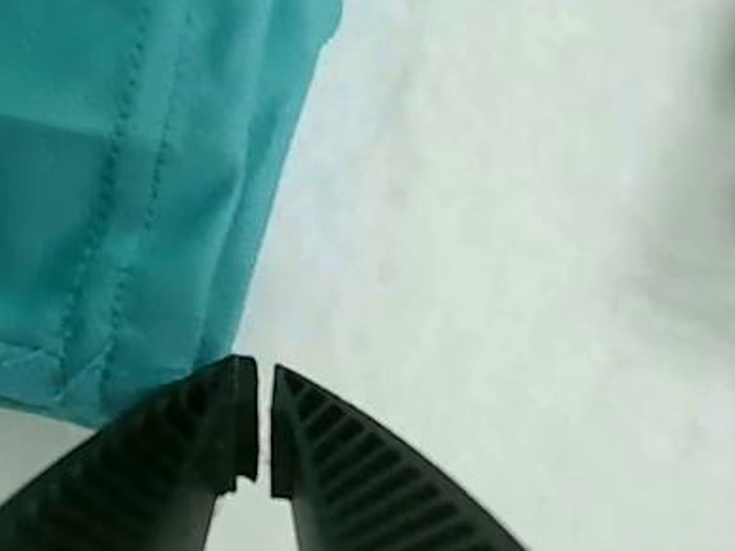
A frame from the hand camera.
(1) how much further back is the spot at (474, 106) compared to the spot at (76, 550)
Report lengths in cm.
Solution: 6.7 centimeters
(2) How much distance separates the camera from the spot at (457, 322)? Report lengths in cm.
Solution: 15.6 centimeters
(3) Depth reading at the spot at (218, 529)? Report lengths in cm.
Solution: 15.1 centimeters
(4) the spot at (491, 154) vs the spot at (357, 426), which is further away
Solution: the spot at (491, 154)
